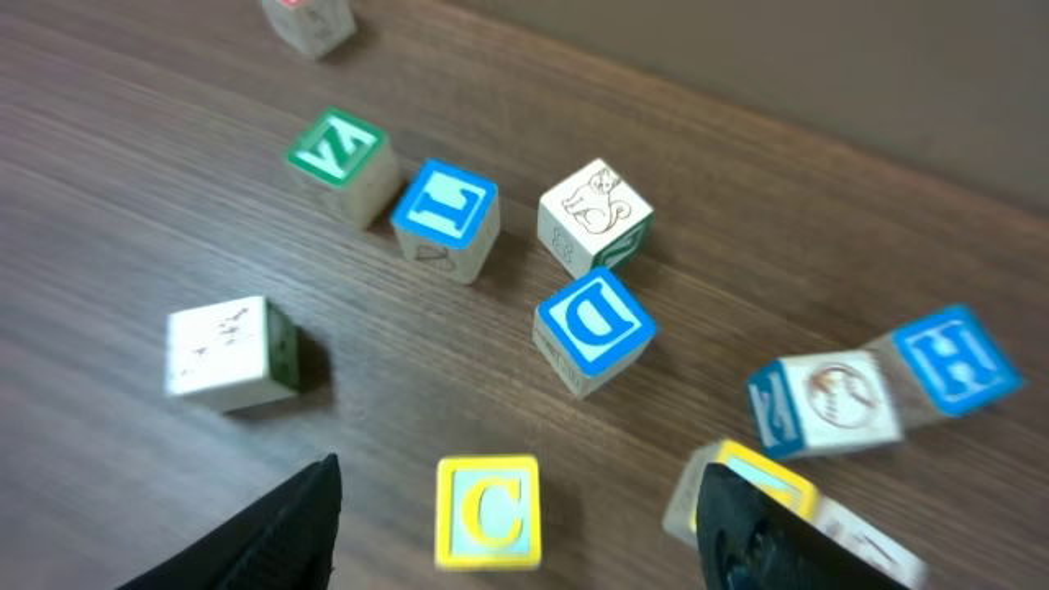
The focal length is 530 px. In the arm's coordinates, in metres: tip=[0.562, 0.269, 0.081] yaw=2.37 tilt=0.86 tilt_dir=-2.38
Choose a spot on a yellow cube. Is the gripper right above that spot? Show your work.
Yellow cube: at (489, 540)
Going straight down, the gripper lands at: (510, 506)
Offset right in the picture ≈ -0.006 m
Offset up in the picture ≈ -0.009 m
Picture right, in the arm's axes = (cos(yaw), sin(yaw)) = (cos(2.37), sin(2.37)) = (-0.717, 0.697)
Picture up, in the arm's axes = (-sin(yaw), cos(yaw)) = (-0.697, -0.717)
Move = offset right × picture right + offset up × picture up = -0.006 × (-0.717, 0.697) + (-0.009) × (-0.697, -0.717) = (0.011, 0.002) m
Target = tip + move = (0.562, 0.269) + (0.011, 0.002) = (0.573, 0.271) m
Distance to move = √(0.011² + 0.002²) = 0.011 m
Lined up (within 0.02 m)? 0.011 < 0.02, so yes
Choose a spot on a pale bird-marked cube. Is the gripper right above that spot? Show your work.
Pale bird-marked cube: at (235, 336)
Going straight down, the gripper lands at: (510, 506)
Offset right in the picture ≈ -0.091 m
Offset up in the picture ≈ 0.050 m
Picture right, in the arm's axes = (cos(yaw), sin(yaw)) = (cos(2.37), sin(2.37)) = (-0.717, 0.697)
Picture up, in the arm's axes = (-sin(yaw), cos(yaw)) = (-0.697, -0.717)
Move = offset right × picture right + offset up × picture up = -0.091 × (-0.717, 0.697) + 0.050 × (-0.697, -0.717) = (0.030, -0.099) m
Target = tip + move = (0.562, 0.269) + (0.030, -0.099) = (0.592, 0.170) m
Distance to move = √(0.030² + (-0.099)²) = 0.103 m
Lined up (within 0.02 m)? 0.103 ≥ 0.02, so no
